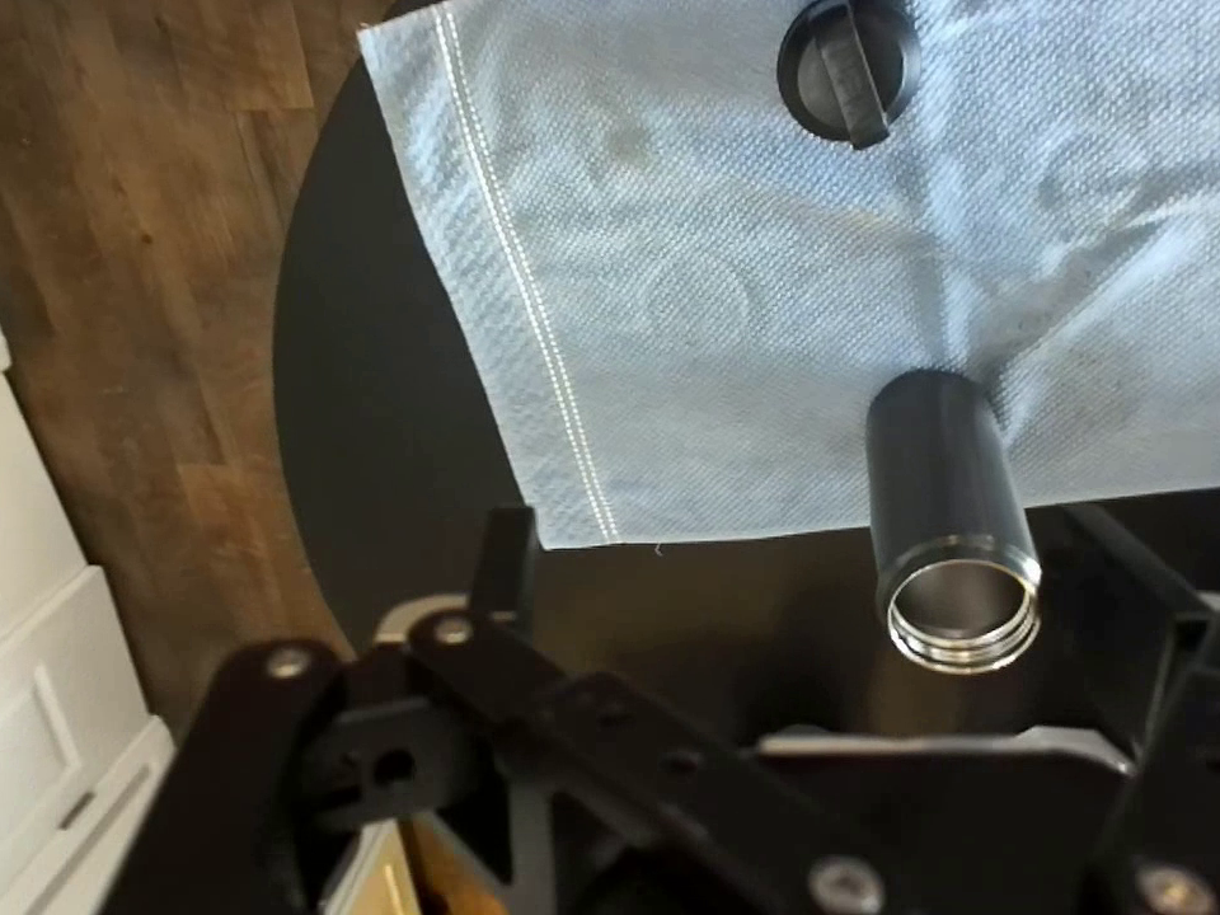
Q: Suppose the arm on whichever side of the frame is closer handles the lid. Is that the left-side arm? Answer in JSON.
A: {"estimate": "no"}
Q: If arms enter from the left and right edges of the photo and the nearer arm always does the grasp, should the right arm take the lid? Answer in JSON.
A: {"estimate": "yes"}
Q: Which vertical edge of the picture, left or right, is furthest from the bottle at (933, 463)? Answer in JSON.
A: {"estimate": "left"}
